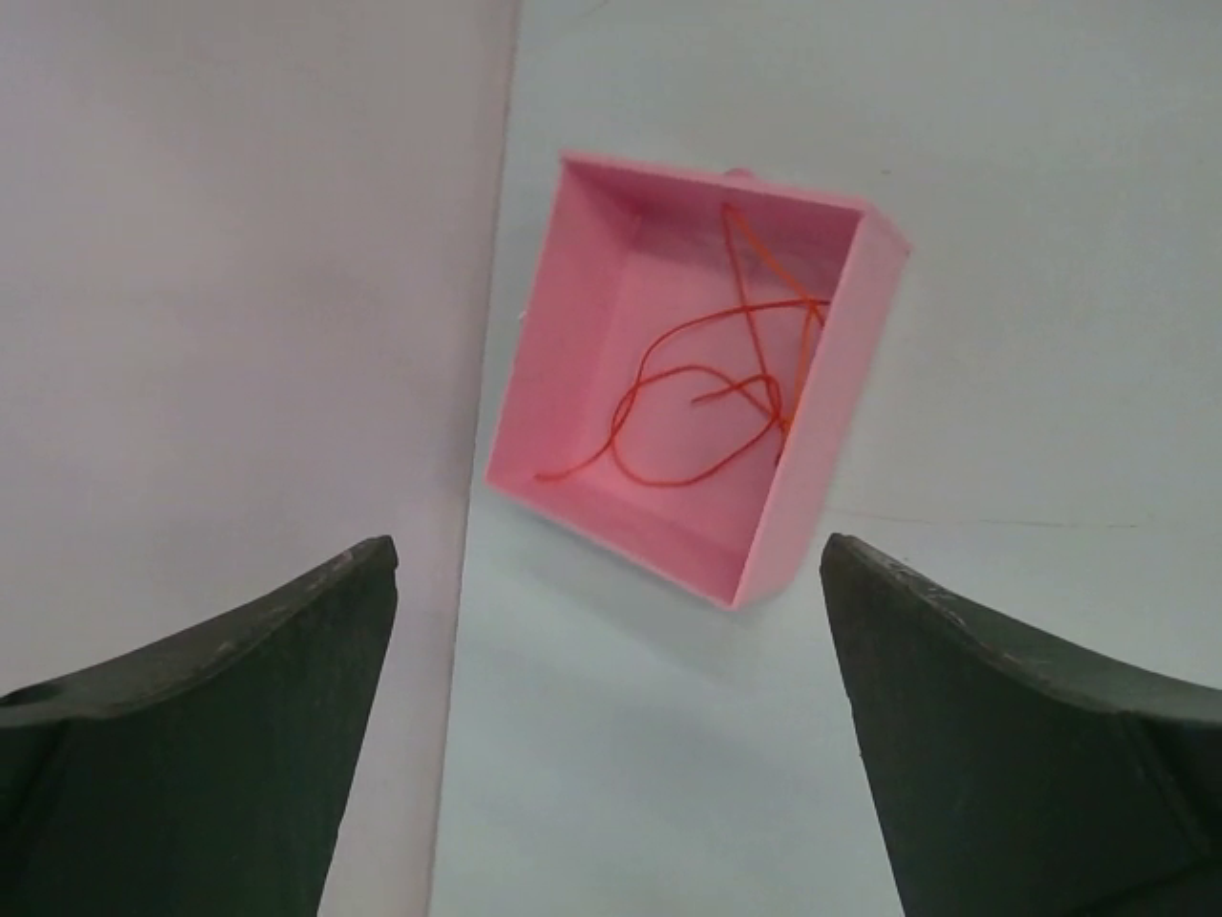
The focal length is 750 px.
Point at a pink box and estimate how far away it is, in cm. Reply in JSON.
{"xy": [634, 262], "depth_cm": 40.6}
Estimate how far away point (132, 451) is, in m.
0.32
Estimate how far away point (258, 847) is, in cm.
9.2
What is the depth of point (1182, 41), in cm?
27.5
